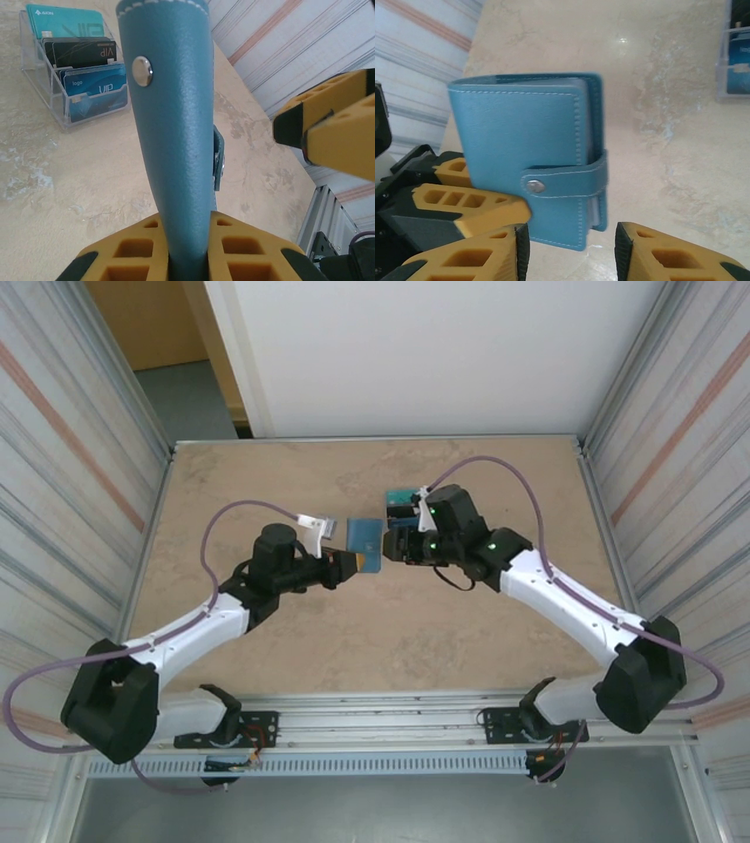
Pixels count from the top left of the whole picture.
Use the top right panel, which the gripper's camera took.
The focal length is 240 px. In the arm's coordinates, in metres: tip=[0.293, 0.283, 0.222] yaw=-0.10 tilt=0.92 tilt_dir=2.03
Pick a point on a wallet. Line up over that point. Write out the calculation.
Wallet: at (520, 154)
Spot straight below the gripper: (687, 221)
Error right in the picture ≈ -0.035 m
Error up in the picture ≈ 0.038 m
Picture right, in the arm's axes = (cos(yaw), sin(yaw)) = (cos(-0.10), sin(-0.10)) = (0.995, -0.100)
Picture up, in the arm's axes = (-sin(yaw), cos(yaw)) = (0.100, 0.995)
Move = error right · picture right + error up · picture up = -0.035 · (0.995, -0.100) + 0.038 · (0.100, 0.995) = (-0.031, 0.041) m
New position = tip + move = (0.293, 0.283) + (-0.031, 0.041) = (0.262, 0.324) m
Distance to move = √((-0.031)² + 0.041²) = 0.051 m
Lined up before the move (within 0.02 m)? 0.051 ≥ 0.02, so no
